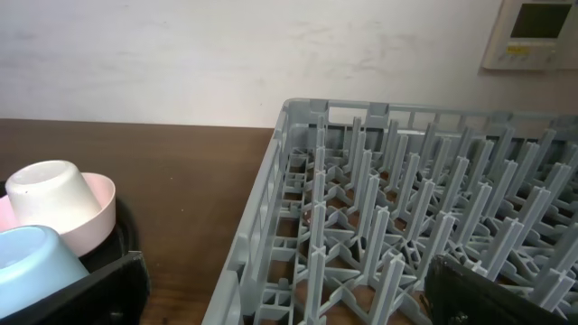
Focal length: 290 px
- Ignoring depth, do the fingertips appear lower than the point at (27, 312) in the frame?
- No.
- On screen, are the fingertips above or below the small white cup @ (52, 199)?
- In the image, the fingertips are below the small white cup @ (52, 199).
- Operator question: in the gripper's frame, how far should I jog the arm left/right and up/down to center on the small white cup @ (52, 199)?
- To center the small white cup @ (52, 199) on the tool axis, the gripper moves 8.8 in to the left and 3.1 in down.
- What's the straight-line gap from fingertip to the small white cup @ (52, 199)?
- The Euclidean distance from the gripper fingertips to the small white cup @ (52, 199) is 11.4 in.
